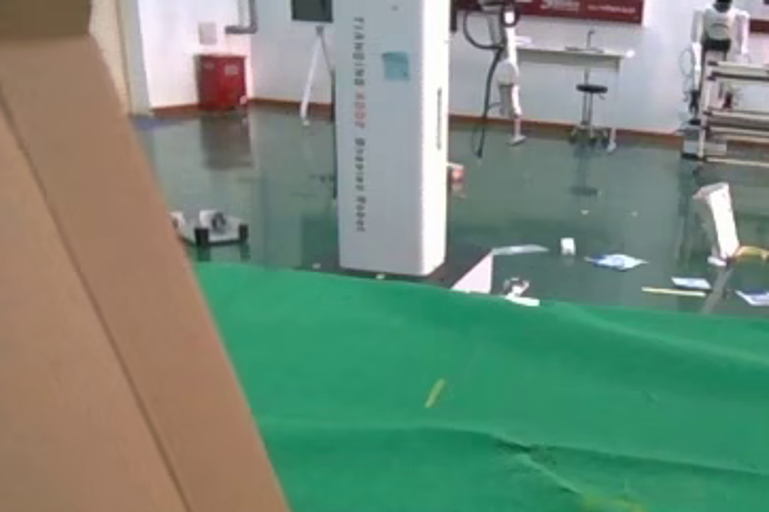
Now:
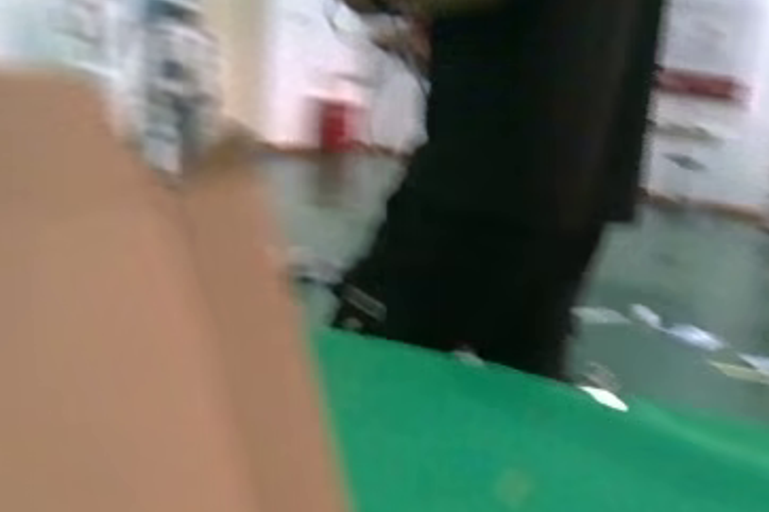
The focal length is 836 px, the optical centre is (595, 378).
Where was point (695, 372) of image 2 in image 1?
[614, 287]
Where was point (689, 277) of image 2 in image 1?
[603, 202]
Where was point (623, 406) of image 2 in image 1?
[541, 305]
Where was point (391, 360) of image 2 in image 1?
[292, 284]
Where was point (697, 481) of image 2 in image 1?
[623, 367]
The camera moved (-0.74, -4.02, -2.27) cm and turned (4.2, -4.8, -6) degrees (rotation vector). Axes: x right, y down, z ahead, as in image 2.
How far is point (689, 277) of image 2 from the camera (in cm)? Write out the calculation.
Same point in image 1: (603, 202)
Lens distortion: small
Corrected for the turn = (603, 202) rotated by (-4.2, 4.8, 6) degrees = (688, 270)
Parallax in y = 270 − 277 = -7 px, too small to triangulate
Depth by eye ≈ 495.5 cm
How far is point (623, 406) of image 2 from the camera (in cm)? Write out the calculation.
Same point in image 1: (541, 305)
Lens distortion: small
Corrected for the turn = (541, 305) rotated by (-4.2, 4.8, 6) degrees = (616, 365)
Parallax in y = 365 − 406 = -41 px
Pixels from centre = 365 − 378 = -13 px
Depth = (focal length × move down − pixels from centre × move ahead) / parallax = (836 × (-4.02) − (-13) × (-2.27)) / (-41) = (-3360.72 − 29.51) / (-41) = -3390.23 / (-41) = 82.7 cm
